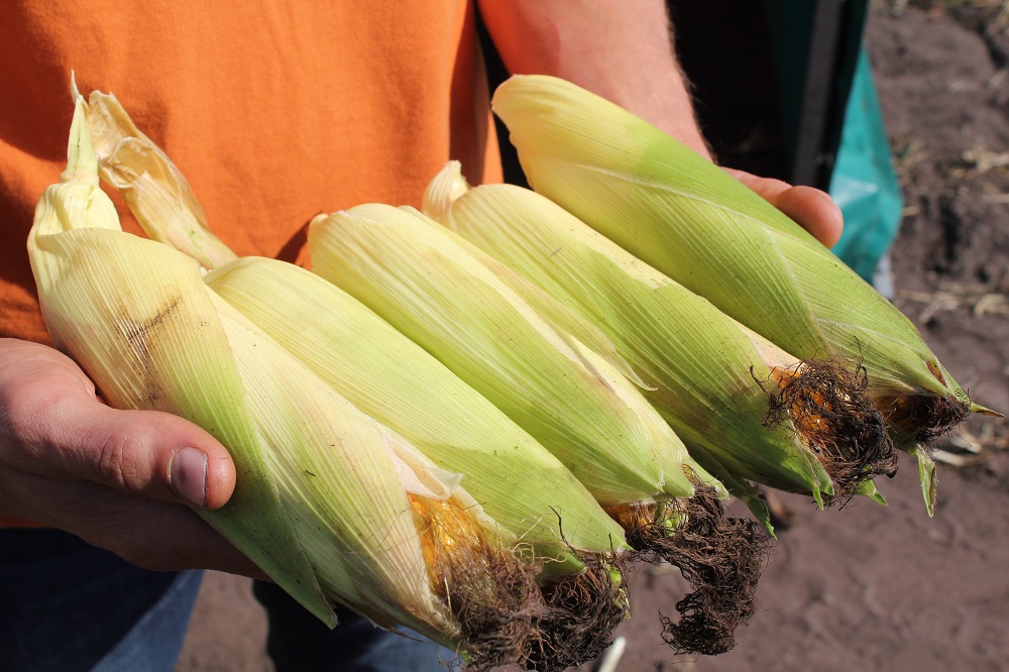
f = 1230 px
I'm curious how long the ear of corn at pixel x=438, y=431 is. [millimeters] 280mm
Give the depth of the green husk leaf at pixel x=157, y=351 relative to the camera. [millimeters] 456mm
width of the green husk leaf at pixel x=157, y=351? [millimeters] 51mm
